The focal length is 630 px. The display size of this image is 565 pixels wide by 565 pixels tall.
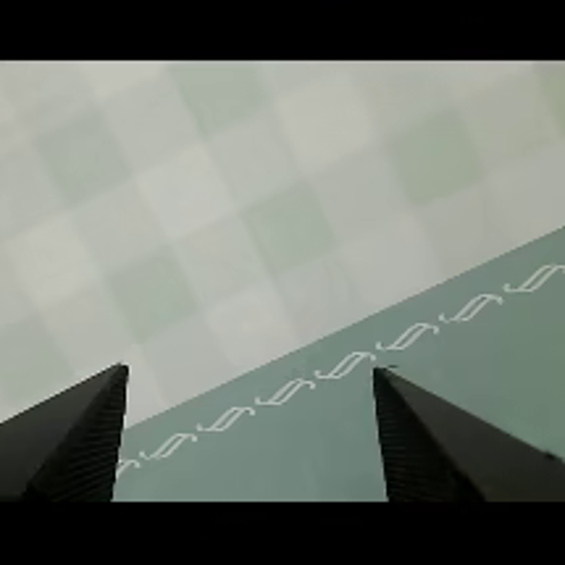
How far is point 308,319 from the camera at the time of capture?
0.325 m

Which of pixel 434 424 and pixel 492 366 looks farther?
pixel 492 366

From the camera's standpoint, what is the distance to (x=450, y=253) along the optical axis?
0.319m

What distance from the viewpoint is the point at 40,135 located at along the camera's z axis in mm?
315

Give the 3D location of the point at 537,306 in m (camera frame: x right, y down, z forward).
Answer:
(0.127, 0.012, 0.320)

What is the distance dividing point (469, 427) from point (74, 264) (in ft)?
0.882

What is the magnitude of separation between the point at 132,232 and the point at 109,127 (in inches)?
2.11

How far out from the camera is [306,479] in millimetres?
336

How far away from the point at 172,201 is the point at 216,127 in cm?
4.3

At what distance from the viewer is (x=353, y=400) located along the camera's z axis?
1.082 ft

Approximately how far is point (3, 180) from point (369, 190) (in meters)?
0.186

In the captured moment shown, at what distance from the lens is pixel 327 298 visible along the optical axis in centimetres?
32.3

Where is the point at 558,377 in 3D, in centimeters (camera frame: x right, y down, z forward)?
(14.0, 4.8, 32.5)

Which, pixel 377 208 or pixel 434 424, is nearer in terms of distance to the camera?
pixel 434 424

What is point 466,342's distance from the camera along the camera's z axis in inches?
12.77

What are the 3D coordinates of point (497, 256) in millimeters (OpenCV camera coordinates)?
(107, -13, 319)

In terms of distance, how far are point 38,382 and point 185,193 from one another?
0.424ft

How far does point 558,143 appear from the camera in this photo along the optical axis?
310mm

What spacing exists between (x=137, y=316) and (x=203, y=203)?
2.69 inches

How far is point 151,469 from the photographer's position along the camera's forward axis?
1.108ft
